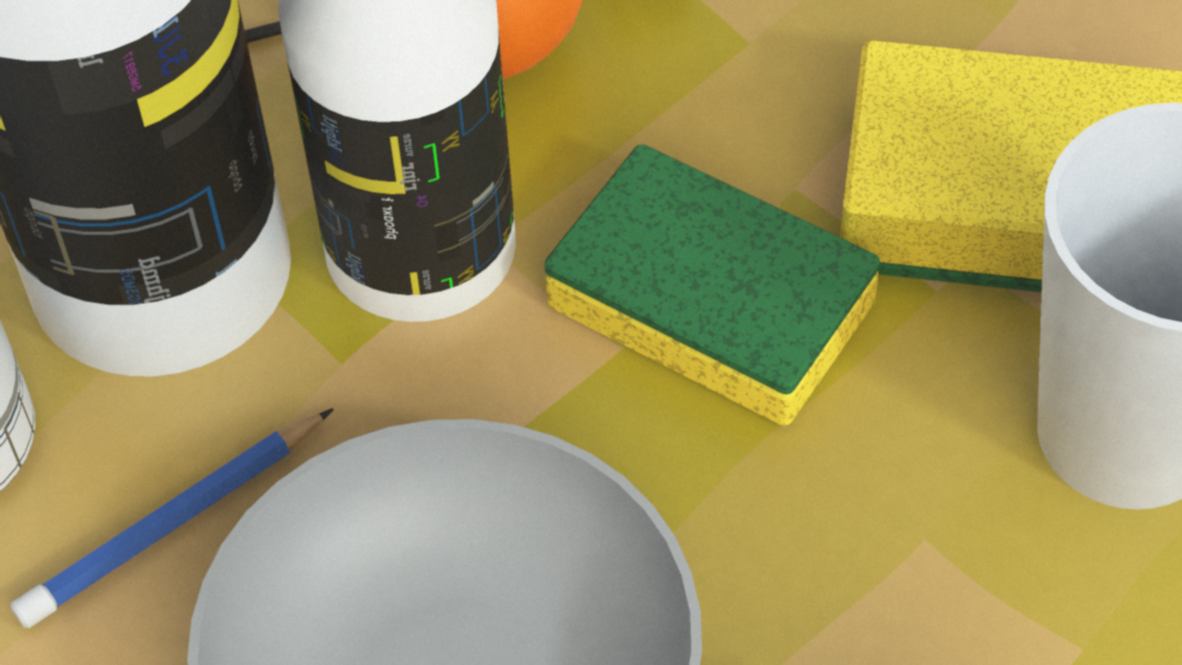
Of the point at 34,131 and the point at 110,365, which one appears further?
the point at 110,365

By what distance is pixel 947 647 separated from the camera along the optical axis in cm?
72.1

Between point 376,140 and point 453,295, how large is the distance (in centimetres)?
8.5

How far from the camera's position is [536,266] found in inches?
31.73

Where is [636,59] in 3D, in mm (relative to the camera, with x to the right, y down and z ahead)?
(16, -97, 857)

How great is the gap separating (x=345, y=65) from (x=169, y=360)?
137mm

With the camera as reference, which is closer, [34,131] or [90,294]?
[34,131]

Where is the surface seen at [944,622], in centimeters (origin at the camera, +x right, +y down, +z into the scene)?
(10.7, 8.7, 72.6)

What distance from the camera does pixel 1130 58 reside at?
851mm

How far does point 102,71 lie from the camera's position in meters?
0.664

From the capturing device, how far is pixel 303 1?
69.8 cm

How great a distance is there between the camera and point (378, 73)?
694 mm

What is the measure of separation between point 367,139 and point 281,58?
15.6cm

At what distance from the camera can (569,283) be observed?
2.542 feet

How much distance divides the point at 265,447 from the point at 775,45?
240 millimetres

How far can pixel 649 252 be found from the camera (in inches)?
30.60

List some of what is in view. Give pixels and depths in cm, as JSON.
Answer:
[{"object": "pencil", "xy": [161, 522], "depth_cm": 74.3}]
